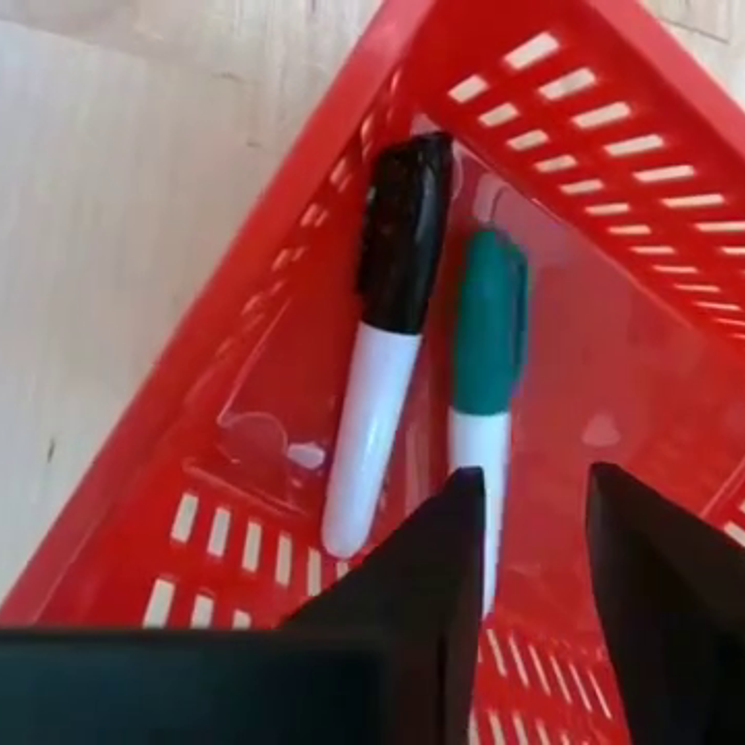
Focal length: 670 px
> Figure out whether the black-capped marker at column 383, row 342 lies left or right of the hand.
Left.
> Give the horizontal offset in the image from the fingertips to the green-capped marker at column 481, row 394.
7 millimetres left.
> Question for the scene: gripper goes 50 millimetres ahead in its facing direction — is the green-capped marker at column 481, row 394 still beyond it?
No.
